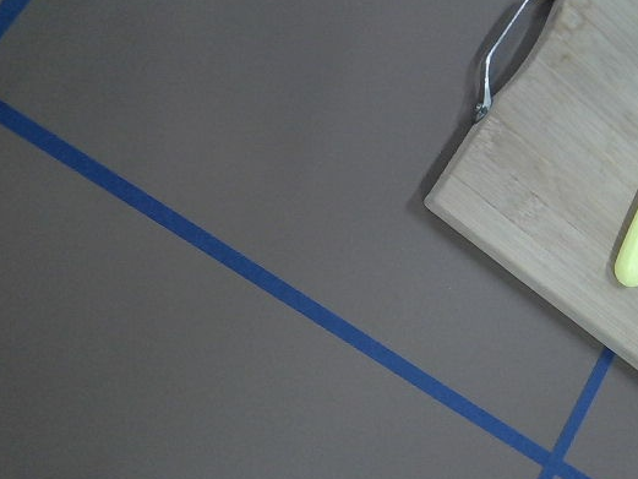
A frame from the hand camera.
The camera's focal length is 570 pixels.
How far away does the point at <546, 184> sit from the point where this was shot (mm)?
340mm

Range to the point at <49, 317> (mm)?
291mm

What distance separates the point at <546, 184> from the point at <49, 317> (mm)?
287mm

